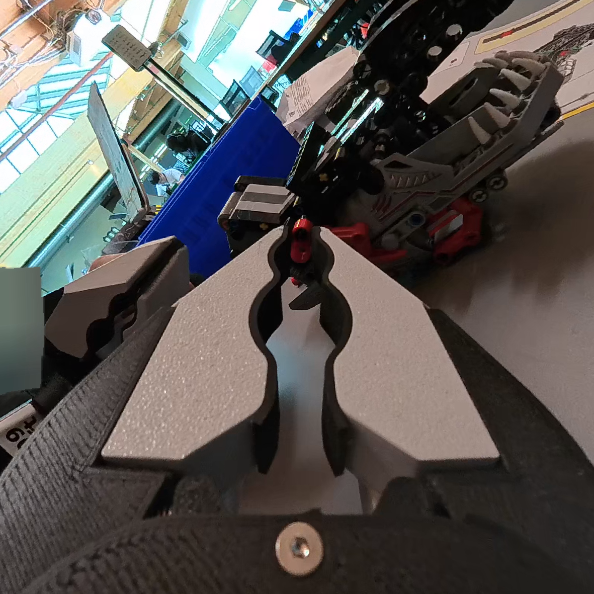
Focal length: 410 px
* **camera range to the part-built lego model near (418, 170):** 6.0 inches
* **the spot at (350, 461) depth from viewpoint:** 3.0 inches
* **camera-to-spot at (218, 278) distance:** 4.1 inches
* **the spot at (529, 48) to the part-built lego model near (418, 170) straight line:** 6.5 inches
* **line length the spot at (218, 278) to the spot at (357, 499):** 4.0 inches
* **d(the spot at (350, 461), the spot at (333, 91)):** 23.2 inches
